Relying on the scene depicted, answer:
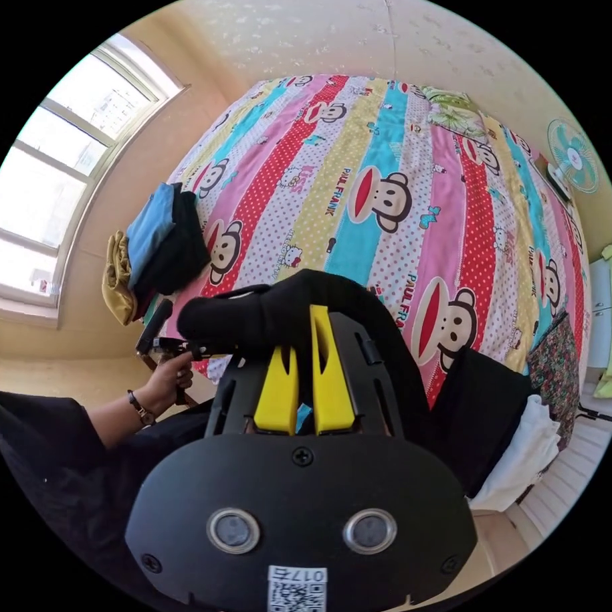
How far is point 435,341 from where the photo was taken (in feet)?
1.127

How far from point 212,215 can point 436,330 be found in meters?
0.728

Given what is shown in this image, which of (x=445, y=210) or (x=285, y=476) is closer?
(x=285, y=476)

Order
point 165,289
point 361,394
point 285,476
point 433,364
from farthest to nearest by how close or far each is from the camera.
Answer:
point 165,289, point 433,364, point 361,394, point 285,476

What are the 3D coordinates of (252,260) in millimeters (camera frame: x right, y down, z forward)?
(-139, -119, 469)

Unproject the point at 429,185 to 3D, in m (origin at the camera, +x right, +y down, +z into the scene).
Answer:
(0.343, -0.333, 0.391)

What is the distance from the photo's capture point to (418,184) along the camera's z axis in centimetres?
39.9

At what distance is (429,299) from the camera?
0.362 metres

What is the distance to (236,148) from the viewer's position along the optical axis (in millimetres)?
584

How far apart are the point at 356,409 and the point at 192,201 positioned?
807 mm

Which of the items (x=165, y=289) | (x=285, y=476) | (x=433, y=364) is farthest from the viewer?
(x=165, y=289)

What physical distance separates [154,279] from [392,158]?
809 millimetres

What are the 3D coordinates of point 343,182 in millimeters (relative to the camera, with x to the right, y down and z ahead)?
(103, -335, 442)

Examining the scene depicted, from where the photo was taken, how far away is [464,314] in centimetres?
33.4

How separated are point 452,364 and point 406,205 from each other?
394mm

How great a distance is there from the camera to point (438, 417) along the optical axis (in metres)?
0.298

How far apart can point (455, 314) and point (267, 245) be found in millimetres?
479

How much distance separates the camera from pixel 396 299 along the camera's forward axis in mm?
383

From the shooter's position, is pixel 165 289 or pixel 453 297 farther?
pixel 165 289

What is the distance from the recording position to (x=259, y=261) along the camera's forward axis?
1.518 feet

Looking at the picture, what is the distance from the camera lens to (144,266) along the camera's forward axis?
0.424 metres

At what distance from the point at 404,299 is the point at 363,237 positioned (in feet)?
0.560
